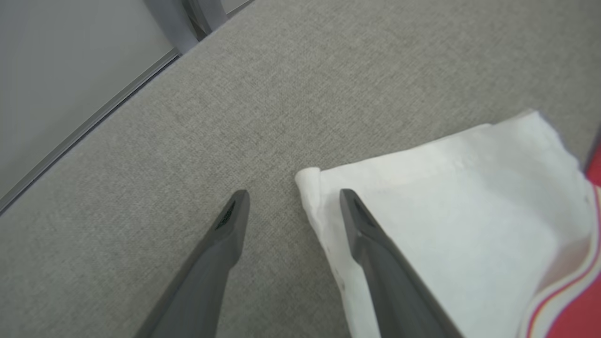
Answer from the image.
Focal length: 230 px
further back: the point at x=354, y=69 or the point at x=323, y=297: The point at x=354, y=69
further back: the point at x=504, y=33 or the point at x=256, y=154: The point at x=504, y=33
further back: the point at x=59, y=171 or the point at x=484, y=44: The point at x=484, y=44
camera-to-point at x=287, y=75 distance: 13.3 cm
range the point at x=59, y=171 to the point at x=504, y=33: 28.2 cm
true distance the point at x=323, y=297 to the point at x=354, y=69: 12.7 cm
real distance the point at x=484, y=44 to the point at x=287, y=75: 13.2 cm
